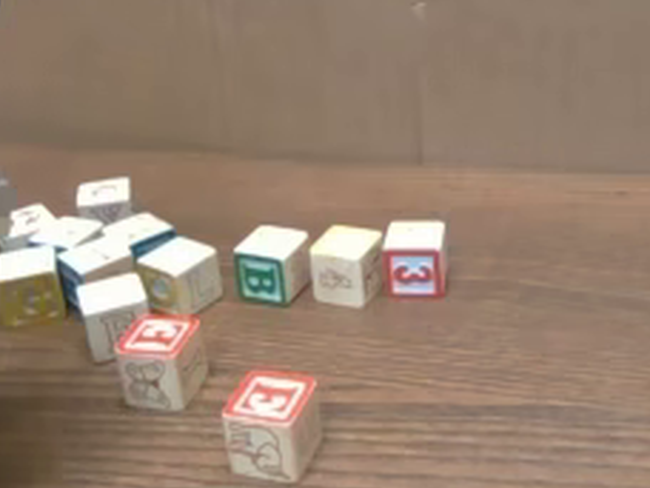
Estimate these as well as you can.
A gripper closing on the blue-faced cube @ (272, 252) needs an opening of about 0.04 metres.
